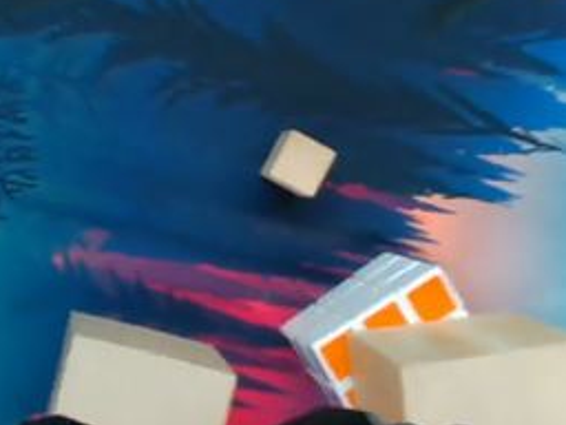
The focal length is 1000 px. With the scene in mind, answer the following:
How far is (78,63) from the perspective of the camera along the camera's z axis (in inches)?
15.43

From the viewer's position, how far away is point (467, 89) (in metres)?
0.426

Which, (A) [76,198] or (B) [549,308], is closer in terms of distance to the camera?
(A) [76,198]

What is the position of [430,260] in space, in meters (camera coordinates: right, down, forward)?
(0.061, 0.020, 0.426)

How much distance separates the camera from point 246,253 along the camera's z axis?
409 mm

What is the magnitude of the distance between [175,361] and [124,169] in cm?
9.0

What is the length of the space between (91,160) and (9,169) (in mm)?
32

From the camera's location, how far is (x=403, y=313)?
36.7 centimetres

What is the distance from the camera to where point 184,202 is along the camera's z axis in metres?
0.403

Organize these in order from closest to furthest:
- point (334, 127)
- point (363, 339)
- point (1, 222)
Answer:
point (363, 339), point (1, 222), point (334, 127)

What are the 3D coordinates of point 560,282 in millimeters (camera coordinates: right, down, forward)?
(117, 29, 438)

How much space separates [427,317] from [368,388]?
1.67 inches

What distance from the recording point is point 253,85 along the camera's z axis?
1.335 feet

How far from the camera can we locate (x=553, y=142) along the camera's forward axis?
43.5 cm

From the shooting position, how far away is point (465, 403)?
0.307 meters

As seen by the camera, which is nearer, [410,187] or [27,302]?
[27,302]

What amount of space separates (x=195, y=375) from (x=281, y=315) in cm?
7.4

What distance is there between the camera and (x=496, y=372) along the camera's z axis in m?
0.308

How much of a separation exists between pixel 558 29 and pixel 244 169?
0.483 ft

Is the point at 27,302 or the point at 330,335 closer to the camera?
the point at 330,335

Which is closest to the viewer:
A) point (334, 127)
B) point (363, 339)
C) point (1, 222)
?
point (363, 339)

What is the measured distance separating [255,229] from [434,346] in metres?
0.109

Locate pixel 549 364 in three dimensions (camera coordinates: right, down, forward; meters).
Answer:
(0.080, 0.045, 0.312)
